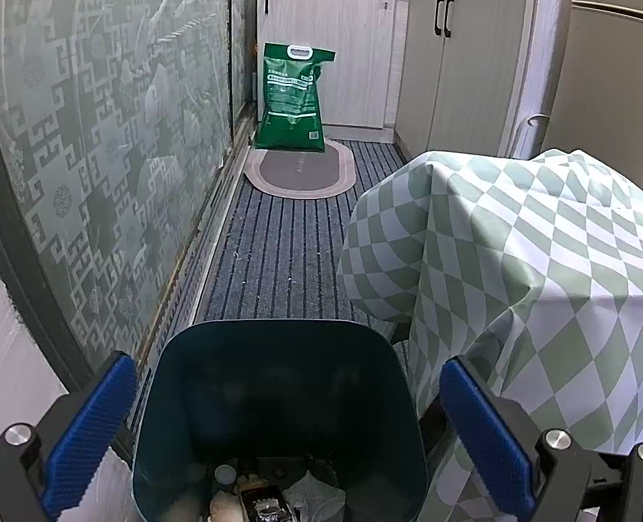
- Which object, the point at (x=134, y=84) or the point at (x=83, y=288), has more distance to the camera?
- the point at (x=134, y=84)
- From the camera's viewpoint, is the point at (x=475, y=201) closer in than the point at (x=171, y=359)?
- yes
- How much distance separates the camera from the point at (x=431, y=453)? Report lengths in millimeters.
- 273 mm
